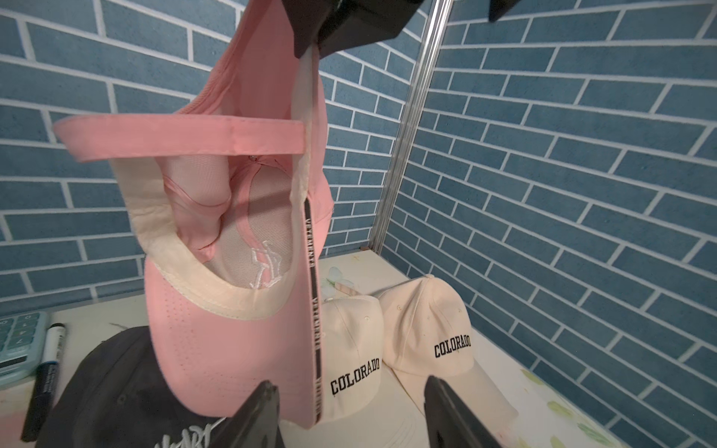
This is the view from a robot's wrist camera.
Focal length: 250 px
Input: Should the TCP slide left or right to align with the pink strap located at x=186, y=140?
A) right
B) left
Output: B
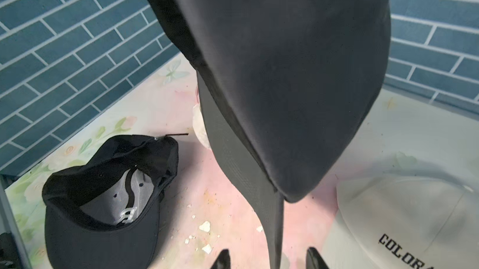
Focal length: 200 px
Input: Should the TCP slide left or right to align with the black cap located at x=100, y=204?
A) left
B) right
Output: A
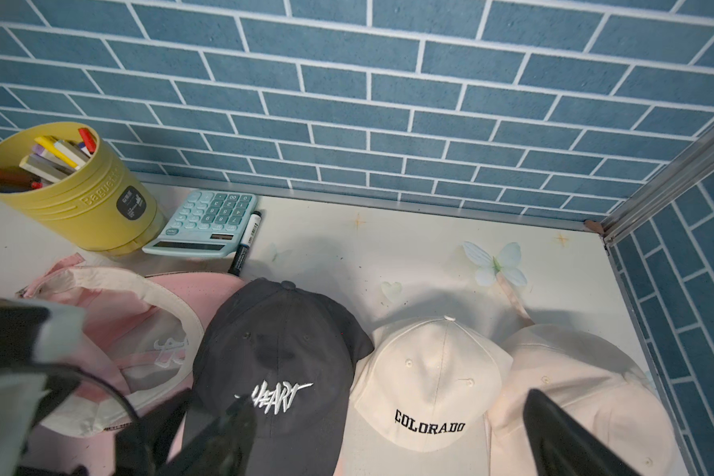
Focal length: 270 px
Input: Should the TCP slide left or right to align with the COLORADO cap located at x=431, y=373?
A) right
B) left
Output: A
